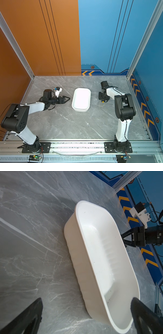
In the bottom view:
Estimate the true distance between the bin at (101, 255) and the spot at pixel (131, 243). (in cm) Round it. About 14 centimeters apart.
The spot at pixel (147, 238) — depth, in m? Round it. It's 0.29 meters away.
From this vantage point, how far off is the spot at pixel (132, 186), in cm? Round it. The camera is 67 centimeters from the spot at pixel (132, 186).
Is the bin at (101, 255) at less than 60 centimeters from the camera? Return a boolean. True
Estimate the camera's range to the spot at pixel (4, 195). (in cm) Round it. Somewhere near 16 centimeters.
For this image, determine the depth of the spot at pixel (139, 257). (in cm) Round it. 54 centimeters or so.
